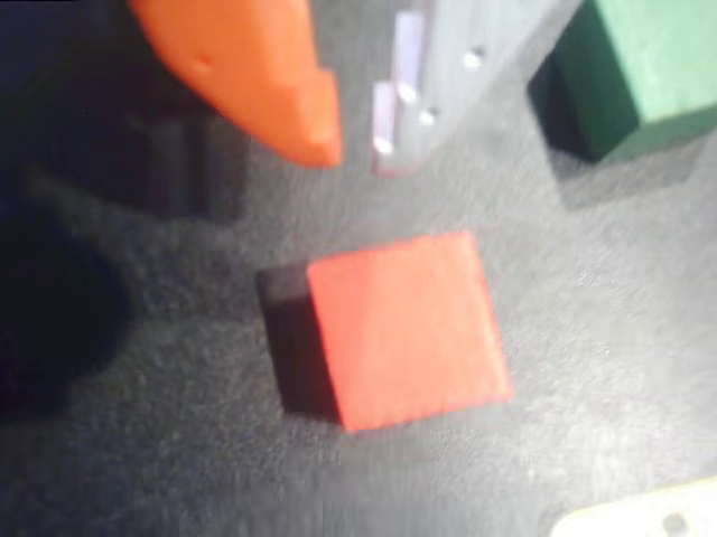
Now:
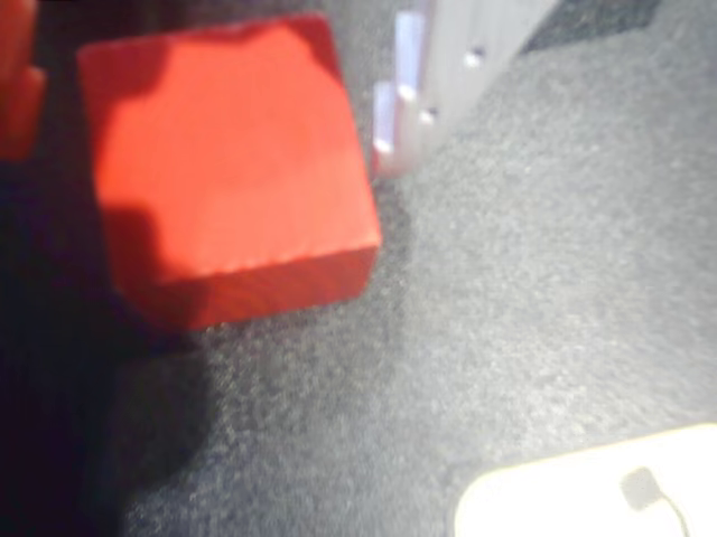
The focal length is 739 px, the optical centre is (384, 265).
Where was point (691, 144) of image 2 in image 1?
out of view
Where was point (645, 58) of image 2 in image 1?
out of view
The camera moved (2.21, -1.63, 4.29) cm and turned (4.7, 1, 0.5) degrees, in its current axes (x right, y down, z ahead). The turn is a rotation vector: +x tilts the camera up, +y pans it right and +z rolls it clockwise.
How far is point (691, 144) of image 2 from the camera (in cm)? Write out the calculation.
In image 1: out of view, so can't triangulate
Estimated depth ≈ 10.9 cm
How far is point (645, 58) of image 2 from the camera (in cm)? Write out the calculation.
In image 1: out of view, so can't triangulate
Estimated depth ≈ 11.3 cm
